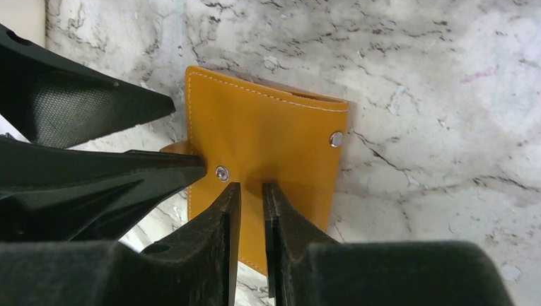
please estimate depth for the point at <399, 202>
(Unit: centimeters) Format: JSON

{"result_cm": 13.3}

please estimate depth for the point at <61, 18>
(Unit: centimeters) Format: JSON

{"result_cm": 22.7}

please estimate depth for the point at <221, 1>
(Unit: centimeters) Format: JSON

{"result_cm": 14.7}

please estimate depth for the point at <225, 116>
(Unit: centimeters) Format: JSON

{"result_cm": 14.4}

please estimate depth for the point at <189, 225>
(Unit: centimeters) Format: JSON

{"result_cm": 9.3}

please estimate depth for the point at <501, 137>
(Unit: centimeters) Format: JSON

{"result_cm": 10.5}

